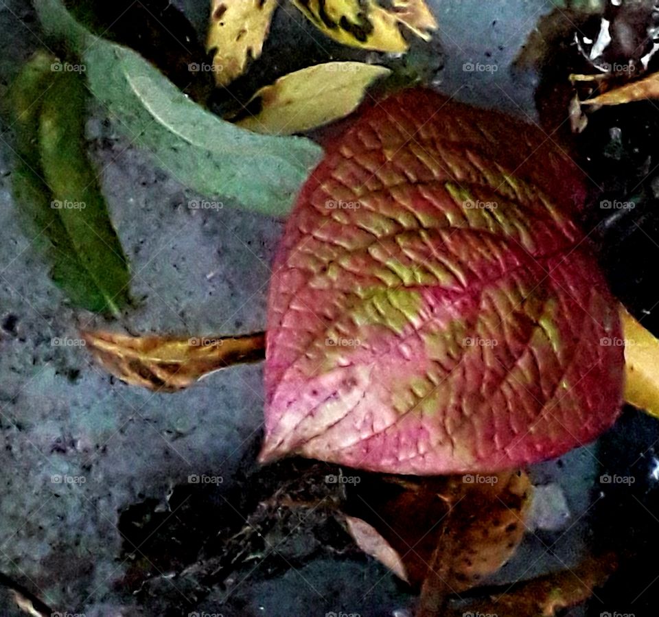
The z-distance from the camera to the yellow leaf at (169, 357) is 0.254 m.
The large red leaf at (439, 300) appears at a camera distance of 0.249 m.
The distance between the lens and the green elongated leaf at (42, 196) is 0.254 m.
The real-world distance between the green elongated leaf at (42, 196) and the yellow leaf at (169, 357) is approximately 0.043 m.
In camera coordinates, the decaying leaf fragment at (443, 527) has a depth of 0.254 m.
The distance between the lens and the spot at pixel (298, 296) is 0.249 m.
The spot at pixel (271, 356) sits 0.250 m from the camera.
